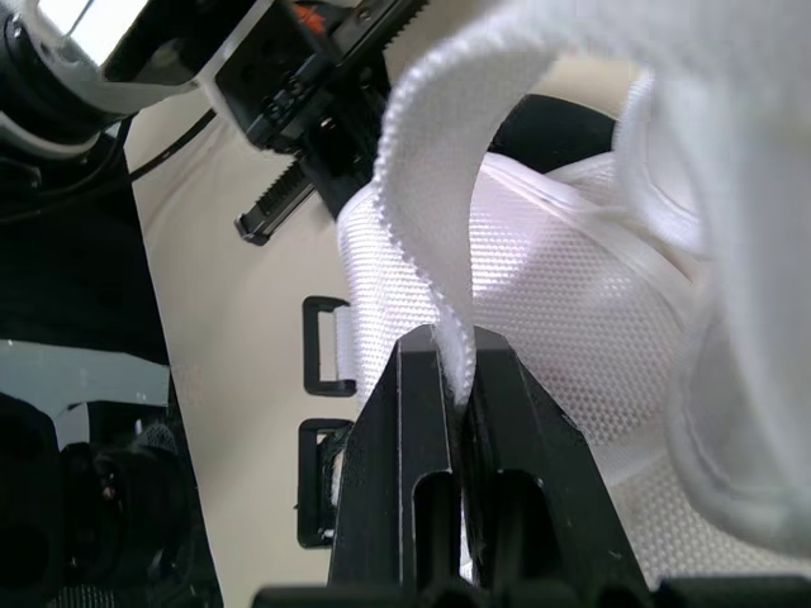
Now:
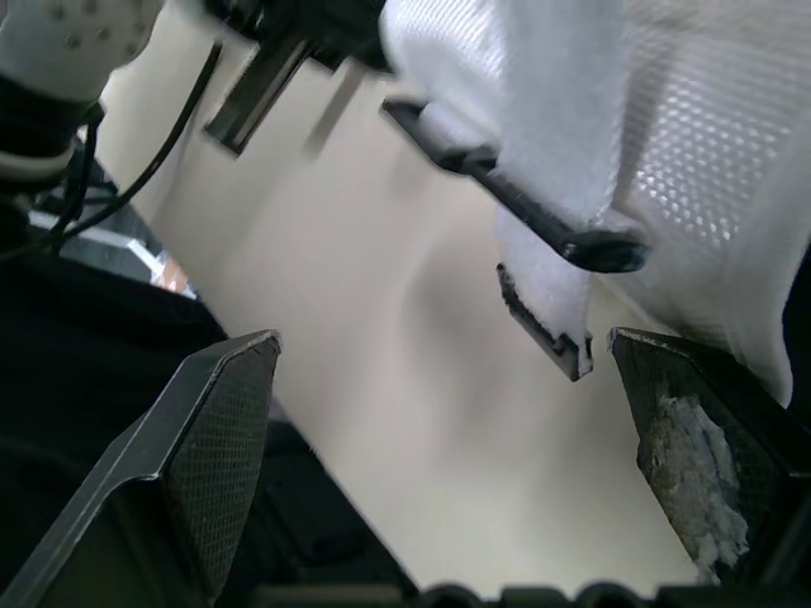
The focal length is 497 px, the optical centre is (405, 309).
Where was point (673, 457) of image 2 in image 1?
on the gripper
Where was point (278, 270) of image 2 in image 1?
[223, 350]
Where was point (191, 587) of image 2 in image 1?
on the gripper
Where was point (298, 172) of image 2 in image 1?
[258, 279]
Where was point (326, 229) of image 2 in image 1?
[261, 346]
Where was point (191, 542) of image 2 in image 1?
on the gripper
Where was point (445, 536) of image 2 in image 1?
out of view
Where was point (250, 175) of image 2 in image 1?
[227, 248]
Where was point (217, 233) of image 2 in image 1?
[192, 280]
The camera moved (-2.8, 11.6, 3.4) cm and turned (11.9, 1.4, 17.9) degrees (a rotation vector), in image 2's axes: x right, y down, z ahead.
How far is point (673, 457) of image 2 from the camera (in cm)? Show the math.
Same point in image 1: it moves with the camera, so can't triangulate
Depth by eye ~ 7.8 cm
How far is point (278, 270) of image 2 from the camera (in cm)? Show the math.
Same point in image 1: (223, 350)
Lens distortion: small
Without the rotation = (223, 350) rotated by (-11.9, -1.4, -17.9) degrees = (239, 517)
Parallax in y = 517 - 270 = 247 px
Pixels from centre = 517 - 309 = 208 px
Depth = (focal length * move down - pixels from centre * move ahead) / parallax = (497 * 11.6 - 208 * 3.4) / 247 = (5765.2 - 707.2) / 247 = 5058 / 247 = 20.5 cm
